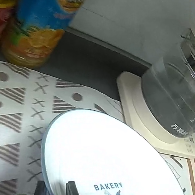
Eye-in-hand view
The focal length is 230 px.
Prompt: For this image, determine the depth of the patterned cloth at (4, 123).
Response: 27.0 cm.

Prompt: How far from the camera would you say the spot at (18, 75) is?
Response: 32.1 cm.

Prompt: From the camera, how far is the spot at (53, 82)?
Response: 35.4 cm.

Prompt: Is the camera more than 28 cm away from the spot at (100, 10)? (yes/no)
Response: Yes.

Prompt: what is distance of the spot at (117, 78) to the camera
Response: 44.7 cm.

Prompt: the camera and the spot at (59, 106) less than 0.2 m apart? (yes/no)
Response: No.

